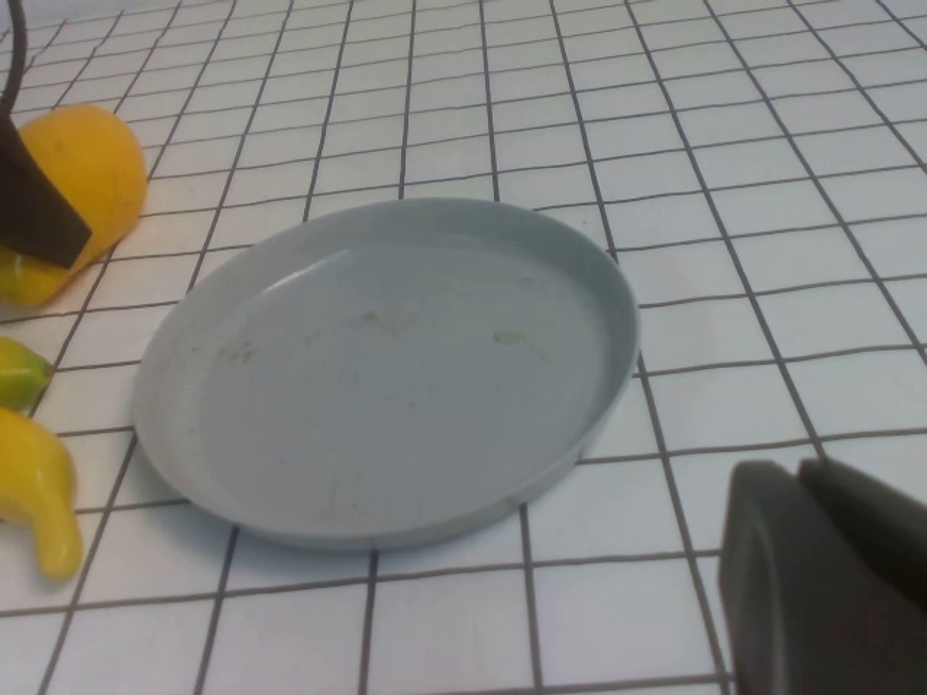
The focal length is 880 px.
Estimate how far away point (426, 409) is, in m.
0.344
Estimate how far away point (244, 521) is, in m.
0.297
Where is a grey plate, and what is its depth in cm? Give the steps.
Pixel: (393, 369)
Opposite edges: (138, 374), (630, 374)
Span in pixels = 630 - 138 = 492 px
Physical span: about 19.6 cm
Distance = focal length * physical span / span in pixels = 880 * 19.6 / 492 = 35.1 cm
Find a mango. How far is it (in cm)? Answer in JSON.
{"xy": [94, 180], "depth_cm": 44.4}
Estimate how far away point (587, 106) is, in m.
0.539
